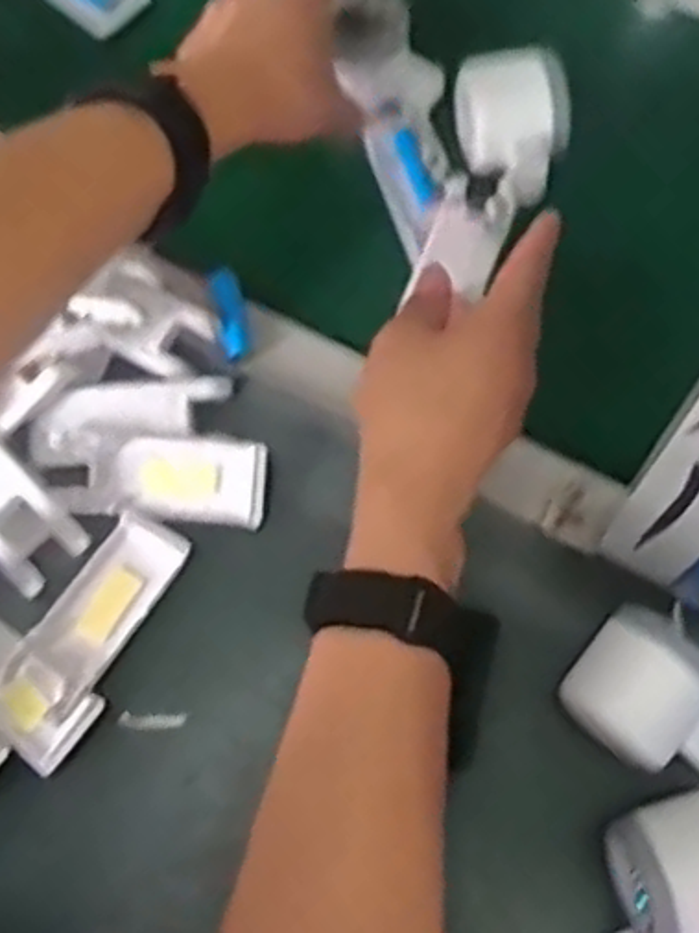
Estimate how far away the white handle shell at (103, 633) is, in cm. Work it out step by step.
Opposite edges: (163, 526), (11, 724)
Physical span: about 11.9 cm
Span in pixels = sqrt((163 - 11)^2 + (724 - 526)^2) = 250 px
Focal length: about 1090 px
Depth = focal length * physical span / span in pixels = 1090 * 11.9 / 250 = 51.9 cm
